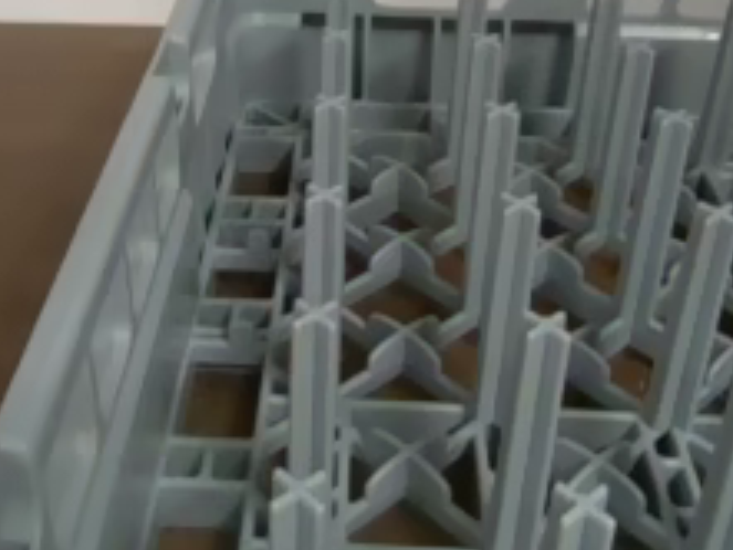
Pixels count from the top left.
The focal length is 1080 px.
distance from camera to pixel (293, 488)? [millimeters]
202 mm
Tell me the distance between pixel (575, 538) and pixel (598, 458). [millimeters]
117 mm
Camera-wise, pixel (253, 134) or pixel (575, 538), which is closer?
pixel (575, 538)
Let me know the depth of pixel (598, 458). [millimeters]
331 mm
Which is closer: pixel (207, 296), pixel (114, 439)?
pixel (114, 439)
